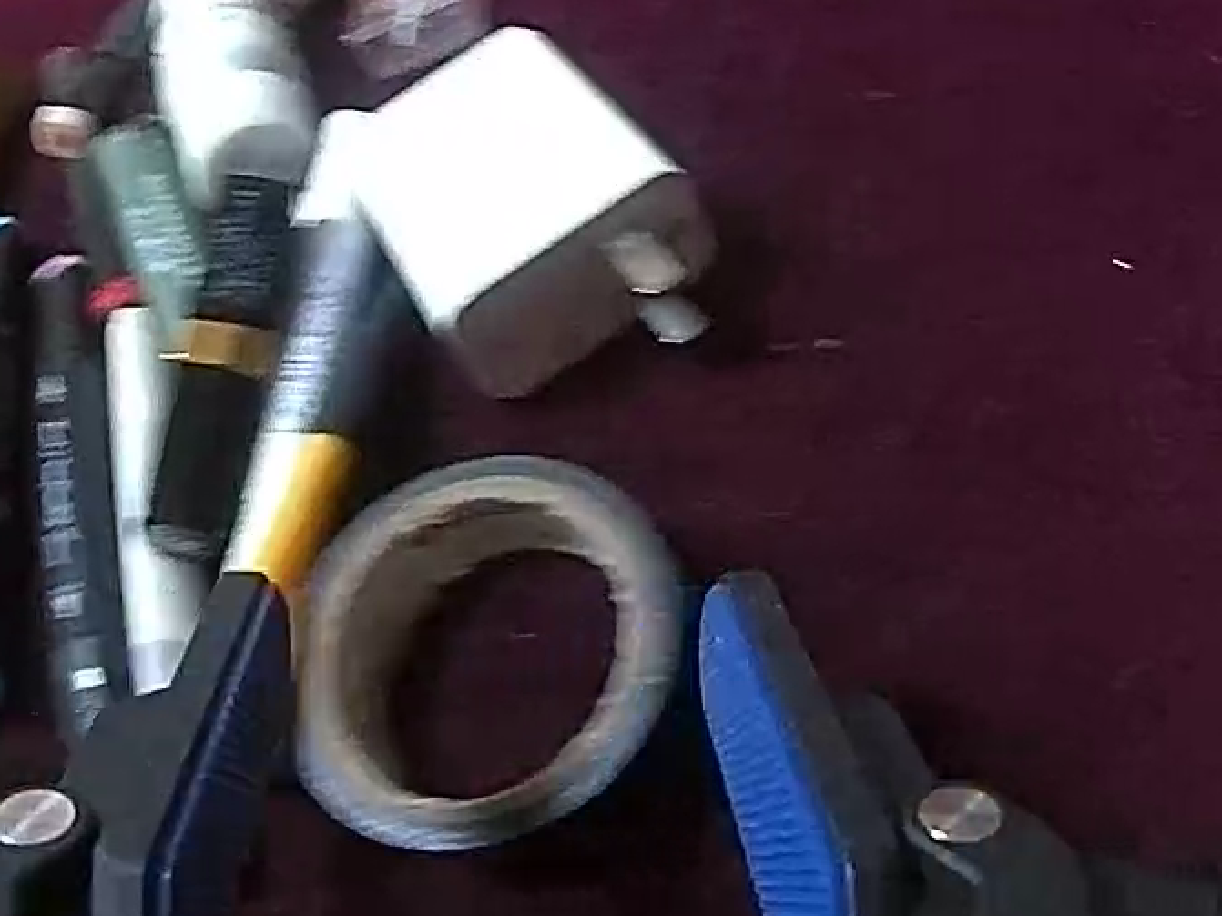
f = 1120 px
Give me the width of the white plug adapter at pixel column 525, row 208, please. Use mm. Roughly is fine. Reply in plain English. Maybe 45 millimeters.
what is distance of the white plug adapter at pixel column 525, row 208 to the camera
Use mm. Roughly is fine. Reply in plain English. Depth: 176 millimeters.
